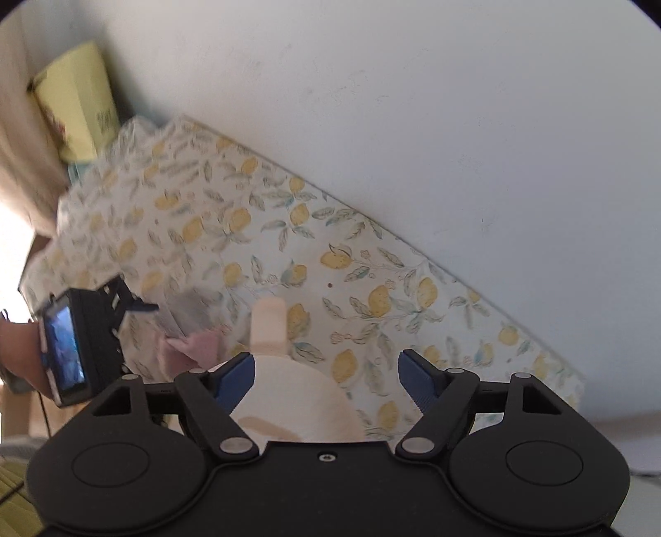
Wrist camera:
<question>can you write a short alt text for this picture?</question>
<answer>a black gripper reaches over a table with a lemon-print cloth beside a plain pale wall.</answer>
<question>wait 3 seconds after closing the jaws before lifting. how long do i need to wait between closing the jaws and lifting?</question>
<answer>you need to wait 3 seconds before lifting.</answer>
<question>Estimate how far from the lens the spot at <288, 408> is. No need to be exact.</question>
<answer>8 inches</answer>
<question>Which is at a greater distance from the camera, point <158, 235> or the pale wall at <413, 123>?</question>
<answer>Point <158, 235></answer>
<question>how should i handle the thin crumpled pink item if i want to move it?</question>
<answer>pinch it gently from the top and lift it slowly so it doesn't snag or drag other things along.</answer>
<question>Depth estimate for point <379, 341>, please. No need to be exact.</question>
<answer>16 inches</answer>
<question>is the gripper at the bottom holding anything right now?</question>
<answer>it doesn't look like it's gripping anything, as its two jaws are open with a gap between them.</answer>
